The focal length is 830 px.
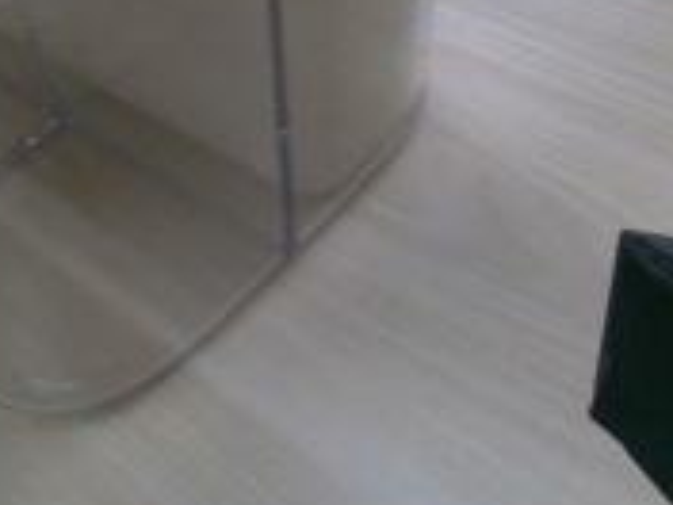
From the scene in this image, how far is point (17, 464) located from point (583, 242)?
13.8 cm

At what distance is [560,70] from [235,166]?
0.314ft

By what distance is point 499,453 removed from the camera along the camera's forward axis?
17.3 cm

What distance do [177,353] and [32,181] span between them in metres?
0.073

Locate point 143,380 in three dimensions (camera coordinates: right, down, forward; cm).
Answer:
(-4.3, 2.9, 18.3)

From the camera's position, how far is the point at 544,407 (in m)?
0.179

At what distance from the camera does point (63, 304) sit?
0.643 feet

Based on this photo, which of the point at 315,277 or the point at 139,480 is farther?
the point at 315,277

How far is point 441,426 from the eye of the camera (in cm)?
17.6

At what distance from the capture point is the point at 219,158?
0.225m

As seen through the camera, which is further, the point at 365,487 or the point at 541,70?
the point at 541,70

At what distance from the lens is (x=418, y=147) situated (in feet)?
0.740

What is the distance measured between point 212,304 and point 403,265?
0.151 feet

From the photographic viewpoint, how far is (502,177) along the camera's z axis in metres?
0.218

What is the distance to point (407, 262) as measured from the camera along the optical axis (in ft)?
0.664

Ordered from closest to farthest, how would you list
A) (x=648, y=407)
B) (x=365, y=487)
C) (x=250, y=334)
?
(x=648, y=407), (x=365, y=487), (x=250, y=334)

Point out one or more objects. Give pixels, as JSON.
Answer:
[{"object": "container", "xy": [242, 17]}]

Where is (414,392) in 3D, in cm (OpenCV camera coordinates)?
(1.6, 2.9, 18.1)
